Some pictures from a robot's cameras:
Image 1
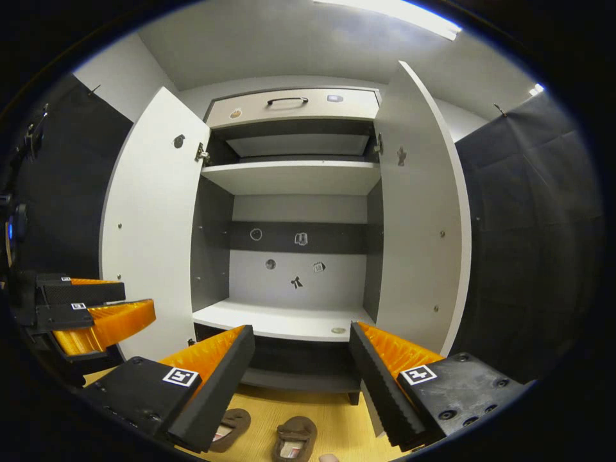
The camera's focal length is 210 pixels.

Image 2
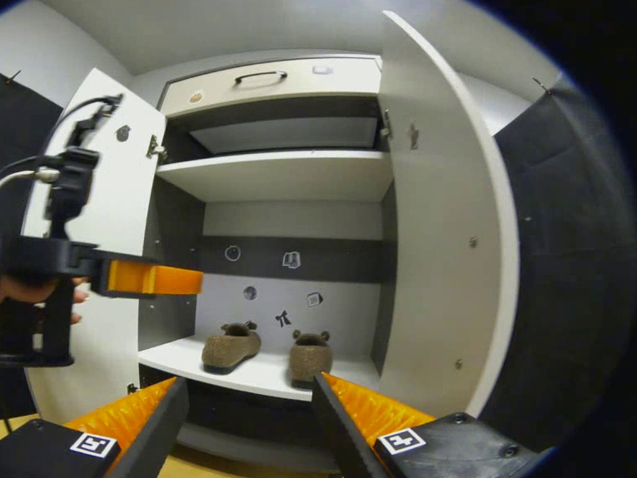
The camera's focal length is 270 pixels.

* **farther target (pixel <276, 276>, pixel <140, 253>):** Pixel <276, 276>
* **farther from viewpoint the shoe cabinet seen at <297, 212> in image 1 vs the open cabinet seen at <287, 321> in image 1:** The shoe cabinet
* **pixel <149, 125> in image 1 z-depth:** 26.6 cm
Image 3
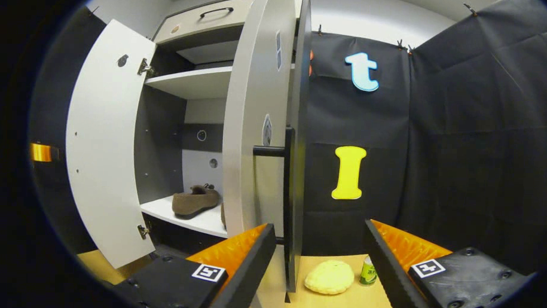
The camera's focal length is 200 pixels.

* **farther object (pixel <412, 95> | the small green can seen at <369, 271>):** Pixel <412, 95>
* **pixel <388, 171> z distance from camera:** 88.0 cm
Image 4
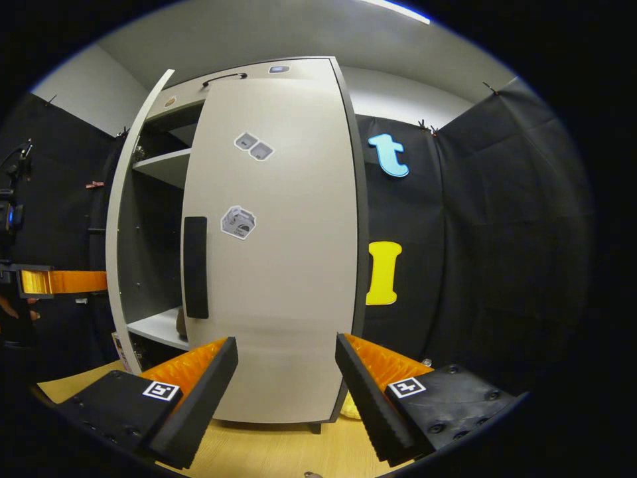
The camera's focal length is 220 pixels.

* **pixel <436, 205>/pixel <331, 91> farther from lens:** Pixel <436, 205>
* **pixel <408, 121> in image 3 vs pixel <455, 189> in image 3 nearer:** Pixel <455, 189> in image 3
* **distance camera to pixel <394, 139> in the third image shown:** 88.1 cm
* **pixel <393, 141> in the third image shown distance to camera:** 88.2 cm
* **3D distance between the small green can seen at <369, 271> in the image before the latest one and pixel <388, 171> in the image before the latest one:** 62.7 cm
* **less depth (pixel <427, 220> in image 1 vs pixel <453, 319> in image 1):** Pixel <453, 319> in image 1
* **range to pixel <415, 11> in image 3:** 94.0 cm
